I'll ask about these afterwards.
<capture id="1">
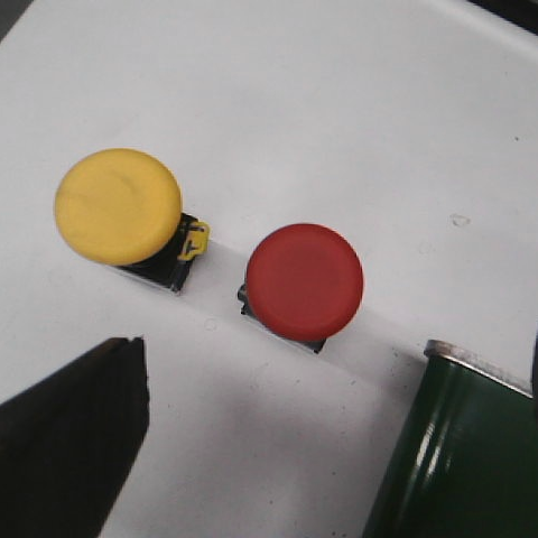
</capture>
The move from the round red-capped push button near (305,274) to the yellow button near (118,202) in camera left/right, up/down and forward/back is 2.3 in left, 0.9 in up and 0.1 in back.
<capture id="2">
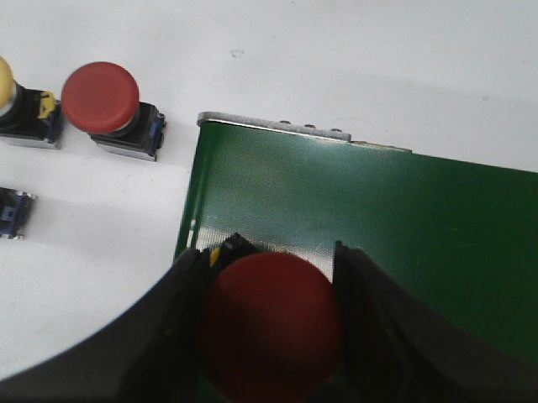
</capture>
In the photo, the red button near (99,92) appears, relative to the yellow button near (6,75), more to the right.
